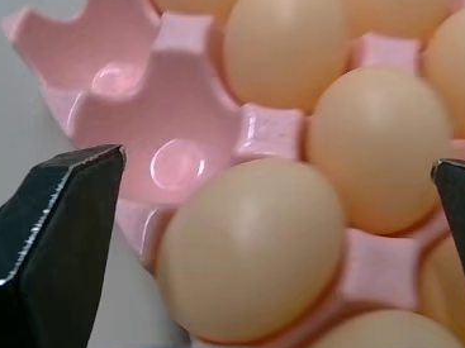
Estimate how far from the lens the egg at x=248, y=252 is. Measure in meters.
0.106 m
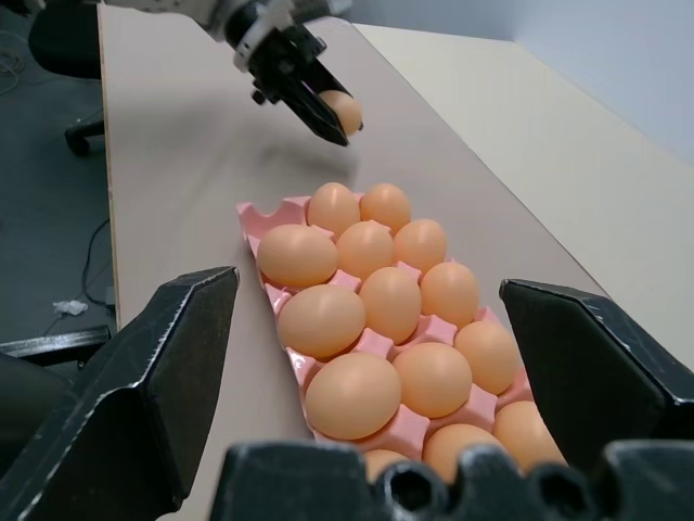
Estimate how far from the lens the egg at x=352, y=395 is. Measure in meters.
0.195 m
